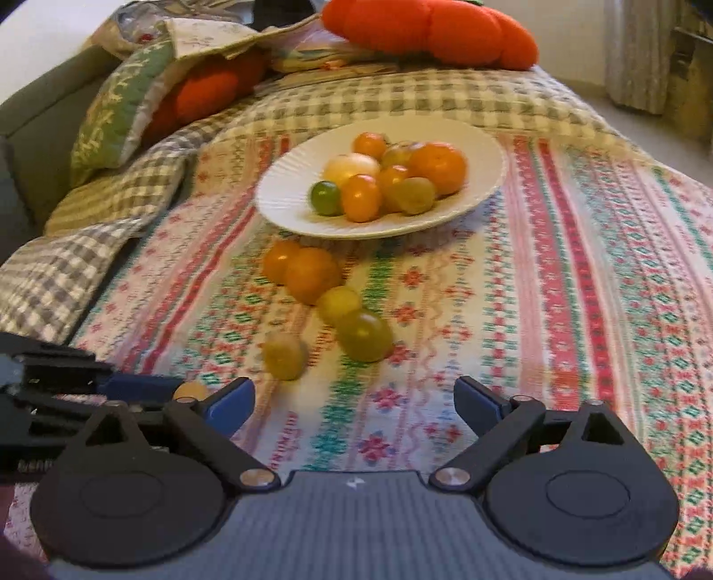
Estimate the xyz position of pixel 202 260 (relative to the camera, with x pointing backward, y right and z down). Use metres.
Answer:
(-0.293, -0.145, -0.041)

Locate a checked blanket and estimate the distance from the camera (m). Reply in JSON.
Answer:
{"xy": [379, 101], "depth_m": 0.342}

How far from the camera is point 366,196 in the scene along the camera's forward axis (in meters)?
0.226

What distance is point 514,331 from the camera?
0.583 feet

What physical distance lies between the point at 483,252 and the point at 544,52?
2.433m

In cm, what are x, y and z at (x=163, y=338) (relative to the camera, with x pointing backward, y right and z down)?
(-23.6, -15.5, 2.9)

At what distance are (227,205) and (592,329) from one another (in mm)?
377

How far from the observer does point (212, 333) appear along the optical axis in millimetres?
228

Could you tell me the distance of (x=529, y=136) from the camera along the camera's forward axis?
0.971 feet

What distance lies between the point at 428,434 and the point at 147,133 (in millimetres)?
655

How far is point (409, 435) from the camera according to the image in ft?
0.500

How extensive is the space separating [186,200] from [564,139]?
19.03 inches

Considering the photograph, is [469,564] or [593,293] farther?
[593,293]

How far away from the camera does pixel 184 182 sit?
16.13 inches

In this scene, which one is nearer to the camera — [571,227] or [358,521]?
[358,521]

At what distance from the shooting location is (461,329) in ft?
0.608

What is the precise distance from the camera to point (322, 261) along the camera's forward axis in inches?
8.13

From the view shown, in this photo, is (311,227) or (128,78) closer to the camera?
(311,227)
